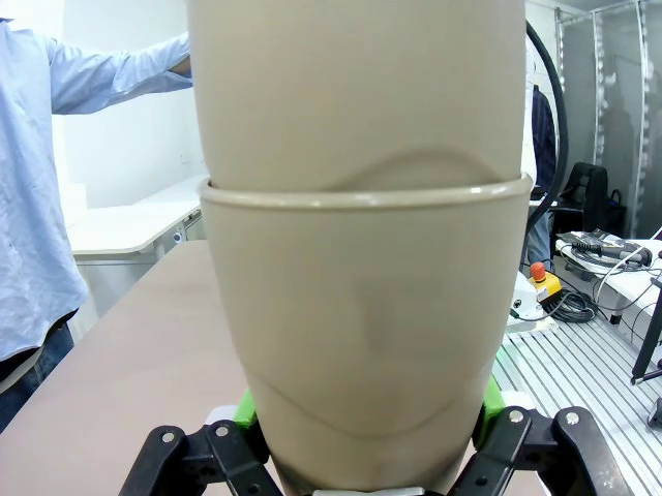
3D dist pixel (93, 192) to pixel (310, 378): 2.227 m
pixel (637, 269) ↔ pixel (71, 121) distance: 2.450 m
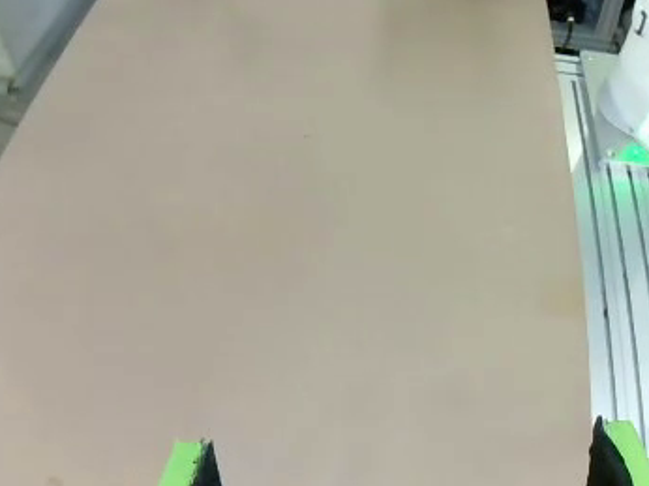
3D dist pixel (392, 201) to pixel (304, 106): 0.160 m
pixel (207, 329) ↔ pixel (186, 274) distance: 0.060 m
